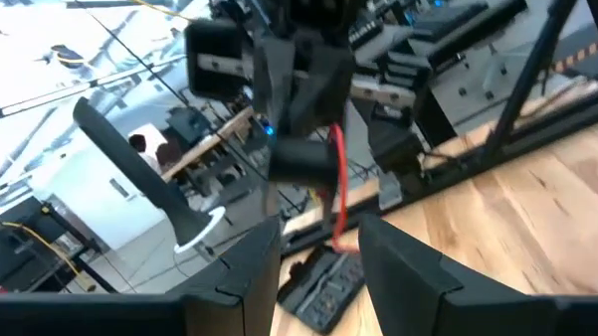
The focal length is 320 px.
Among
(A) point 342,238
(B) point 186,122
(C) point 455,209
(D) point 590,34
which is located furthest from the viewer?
(B) point 186,122

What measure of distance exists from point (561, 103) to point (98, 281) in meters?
2.95

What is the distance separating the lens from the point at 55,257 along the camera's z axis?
2256 mm

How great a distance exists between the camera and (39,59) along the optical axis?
3.64 meters

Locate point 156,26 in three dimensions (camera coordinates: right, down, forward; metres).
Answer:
(-1.807, -1.800, 4.071)

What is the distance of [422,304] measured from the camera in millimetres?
67

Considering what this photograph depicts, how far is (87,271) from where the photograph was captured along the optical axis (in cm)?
243.4

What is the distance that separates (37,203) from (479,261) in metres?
2.79

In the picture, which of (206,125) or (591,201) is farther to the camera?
(206,125)

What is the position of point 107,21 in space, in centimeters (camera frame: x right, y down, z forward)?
(-233.1, -179.0, 389.4)

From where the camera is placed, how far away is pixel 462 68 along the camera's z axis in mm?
3207

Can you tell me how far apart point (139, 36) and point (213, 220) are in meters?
3.23

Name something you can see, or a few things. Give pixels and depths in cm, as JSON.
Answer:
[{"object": "reel", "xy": [304, 163], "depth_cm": 16.3}]

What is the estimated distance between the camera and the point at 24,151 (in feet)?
11.90

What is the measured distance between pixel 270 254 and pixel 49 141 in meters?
4.74

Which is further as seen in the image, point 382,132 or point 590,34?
point 590,34

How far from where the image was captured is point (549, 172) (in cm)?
49.7

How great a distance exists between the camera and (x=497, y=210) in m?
0.50
